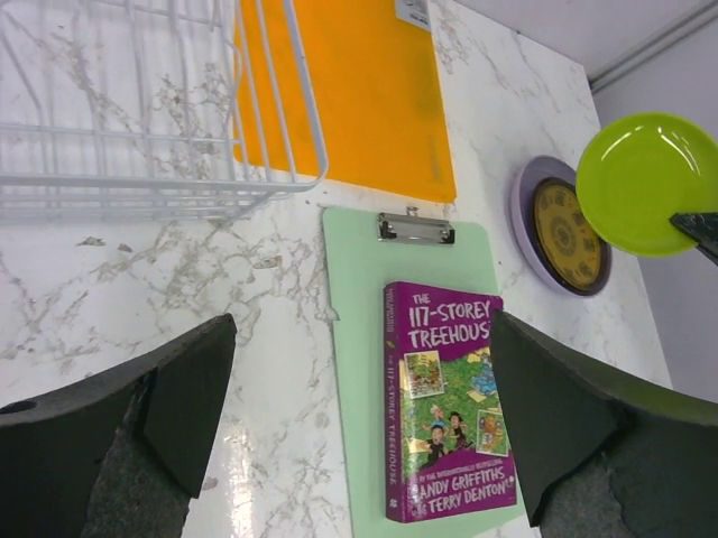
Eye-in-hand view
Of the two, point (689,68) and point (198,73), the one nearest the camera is point (198,73).
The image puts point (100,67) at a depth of 13 inches.
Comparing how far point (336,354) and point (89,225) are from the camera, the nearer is point (89,225).
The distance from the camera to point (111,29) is 14 inches.
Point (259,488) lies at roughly 12 inches from the camera.
